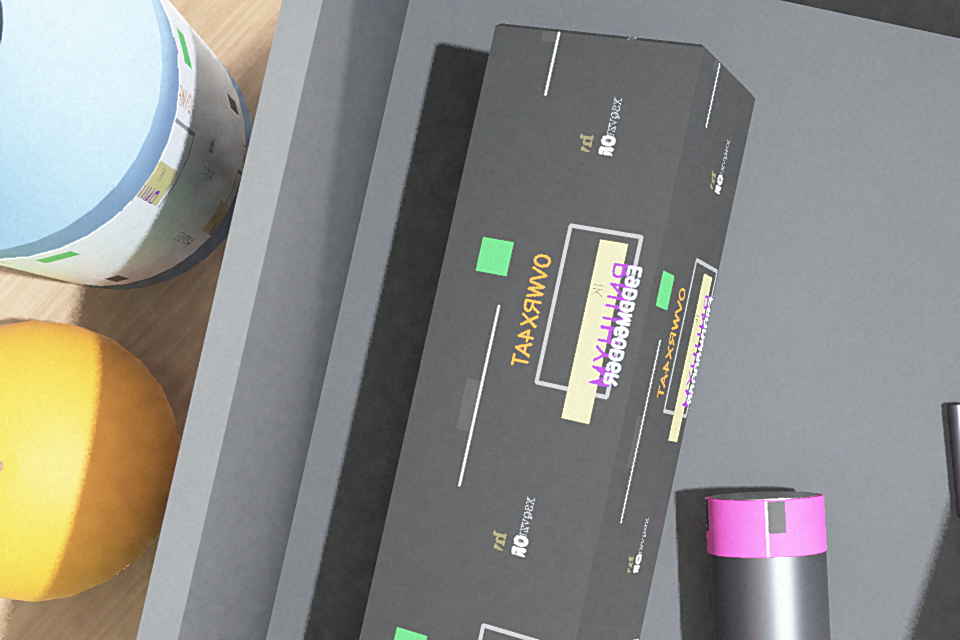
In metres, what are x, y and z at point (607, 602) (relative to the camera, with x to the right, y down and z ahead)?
(0.026, 0.057, 0.314)

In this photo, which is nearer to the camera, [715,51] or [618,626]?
[618,626]

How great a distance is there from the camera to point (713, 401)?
35.8 cm

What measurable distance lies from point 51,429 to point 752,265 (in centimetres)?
16.1

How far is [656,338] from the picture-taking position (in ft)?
1.022

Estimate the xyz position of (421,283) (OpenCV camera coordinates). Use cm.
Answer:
(-1.4, -0.8, 36.0)

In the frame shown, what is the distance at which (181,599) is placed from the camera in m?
0.241

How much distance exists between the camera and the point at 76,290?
36.4cm

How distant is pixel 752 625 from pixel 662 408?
5.2 centimetres

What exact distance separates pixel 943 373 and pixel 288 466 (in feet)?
0.497

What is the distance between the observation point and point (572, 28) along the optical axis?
0.362 meters

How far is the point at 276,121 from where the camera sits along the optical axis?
0.801 feet

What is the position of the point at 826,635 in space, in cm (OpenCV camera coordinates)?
(7.5, 6.8, 33.5)

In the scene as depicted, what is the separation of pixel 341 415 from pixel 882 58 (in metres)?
0.151

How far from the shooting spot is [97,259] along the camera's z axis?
0.992 feet

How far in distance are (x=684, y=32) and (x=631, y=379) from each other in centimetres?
10.0

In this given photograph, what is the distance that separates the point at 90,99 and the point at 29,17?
0.056ft

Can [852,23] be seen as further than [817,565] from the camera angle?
Yes

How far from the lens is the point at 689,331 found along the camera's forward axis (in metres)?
0.329

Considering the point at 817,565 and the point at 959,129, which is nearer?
the point at 817,565

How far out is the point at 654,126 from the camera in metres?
0.308
